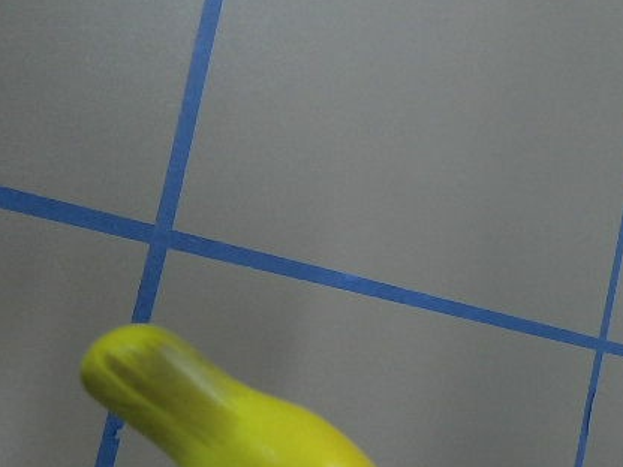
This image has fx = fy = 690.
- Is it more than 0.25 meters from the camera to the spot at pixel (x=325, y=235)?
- yep
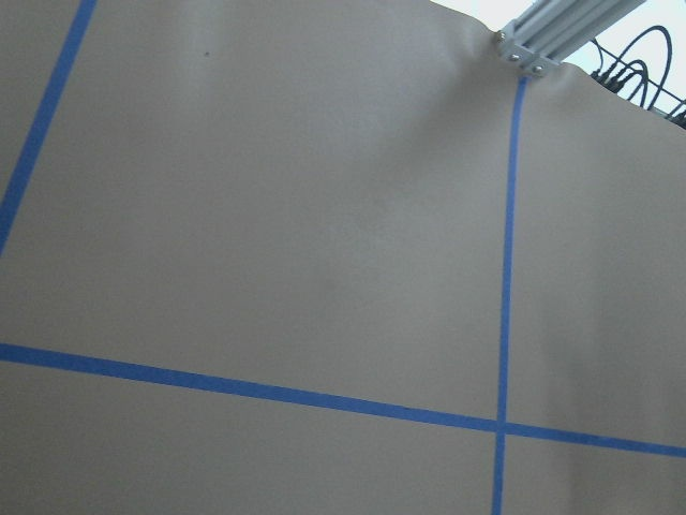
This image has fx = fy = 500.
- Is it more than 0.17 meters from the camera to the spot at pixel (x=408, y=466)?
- yep
